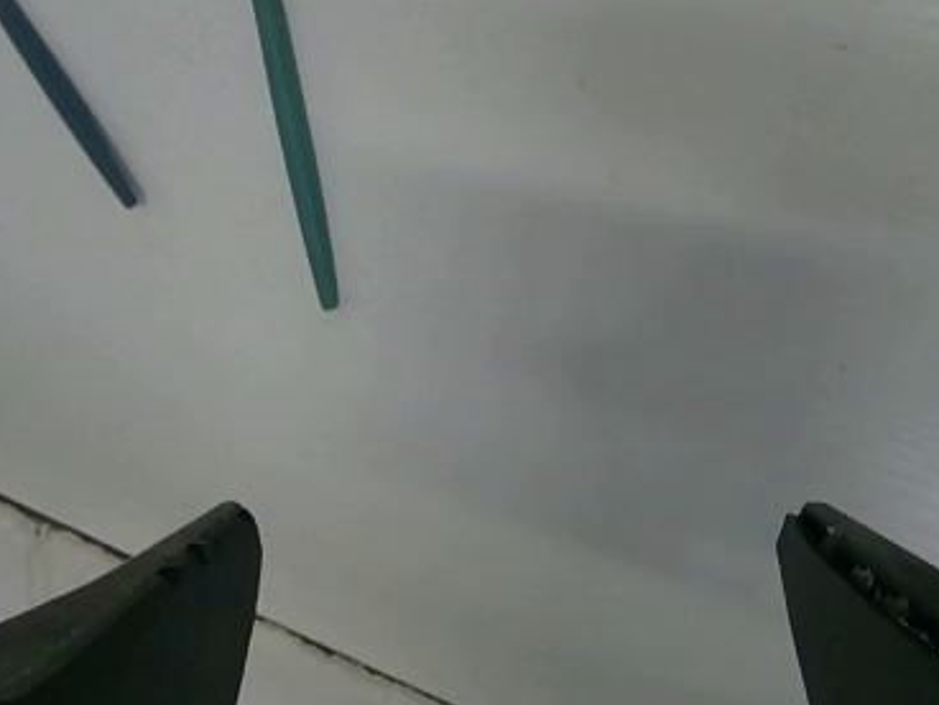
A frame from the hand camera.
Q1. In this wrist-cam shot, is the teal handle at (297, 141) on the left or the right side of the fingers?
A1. Hmm, left.

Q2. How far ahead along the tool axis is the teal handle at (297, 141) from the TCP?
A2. Approximately 15.4 cm.

